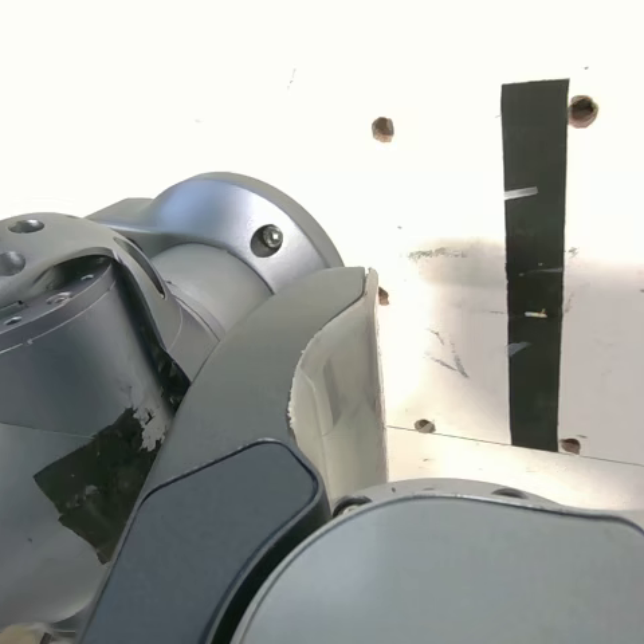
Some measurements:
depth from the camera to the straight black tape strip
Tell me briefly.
Depth: 18.9 cm.
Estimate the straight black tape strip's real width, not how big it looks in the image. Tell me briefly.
Somewhere near 2.0 cm.
